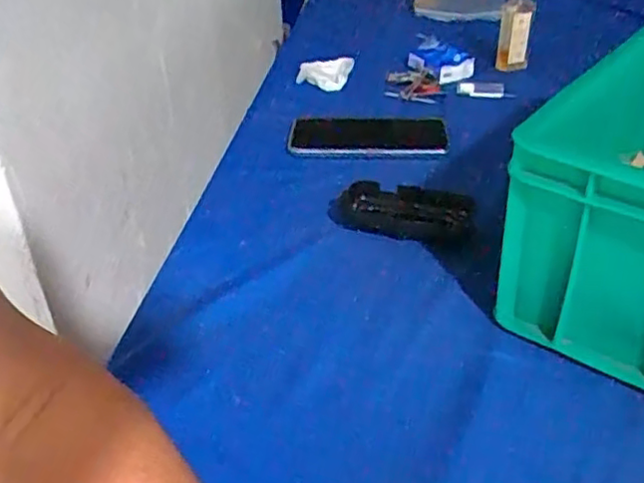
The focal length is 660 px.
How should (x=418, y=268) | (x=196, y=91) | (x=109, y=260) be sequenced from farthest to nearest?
(x=196, y=91) > (x=109, y=260) > (x=418, y=268)

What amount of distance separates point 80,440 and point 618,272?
30.6cm

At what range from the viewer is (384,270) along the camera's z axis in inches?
20.29

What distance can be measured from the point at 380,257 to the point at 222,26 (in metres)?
0.84

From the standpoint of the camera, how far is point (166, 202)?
120.7 cm

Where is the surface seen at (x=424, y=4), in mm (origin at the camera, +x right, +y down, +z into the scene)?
(164, -382, 1041)

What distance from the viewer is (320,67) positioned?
759 mm

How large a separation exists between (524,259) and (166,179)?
0.91m

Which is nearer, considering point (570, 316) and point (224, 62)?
point (570, 316)

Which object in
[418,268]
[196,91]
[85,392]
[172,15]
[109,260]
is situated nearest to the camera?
[85,392]

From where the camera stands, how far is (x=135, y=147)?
3.533 ft

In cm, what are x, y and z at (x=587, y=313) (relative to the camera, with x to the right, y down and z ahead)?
(17.2, 4.6, 41.8)

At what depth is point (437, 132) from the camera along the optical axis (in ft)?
2.20

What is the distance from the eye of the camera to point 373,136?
67.9 cm

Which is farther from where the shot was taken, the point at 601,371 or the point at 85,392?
the point at 601,371

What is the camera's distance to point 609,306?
1.338 ft

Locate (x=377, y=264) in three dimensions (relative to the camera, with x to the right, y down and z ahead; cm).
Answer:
(4.4, 1.8, 52.3)

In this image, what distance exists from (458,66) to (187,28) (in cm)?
59.4

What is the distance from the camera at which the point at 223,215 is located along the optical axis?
1.858ft

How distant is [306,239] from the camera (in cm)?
56.0

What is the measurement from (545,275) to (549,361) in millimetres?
56

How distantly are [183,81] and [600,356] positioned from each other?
1.00 metres

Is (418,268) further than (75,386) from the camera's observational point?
Yes
